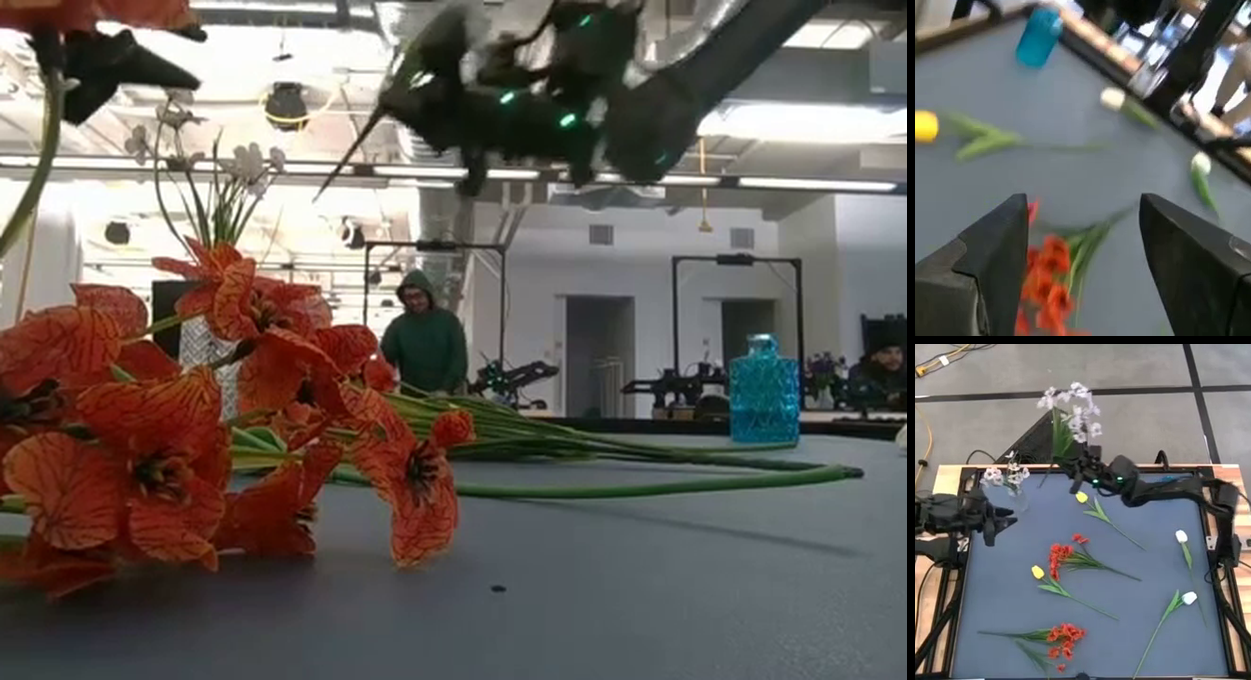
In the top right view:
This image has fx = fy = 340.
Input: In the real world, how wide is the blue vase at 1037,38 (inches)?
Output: ~2.6 inches.
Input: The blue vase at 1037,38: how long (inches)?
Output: ~4.7 inches.
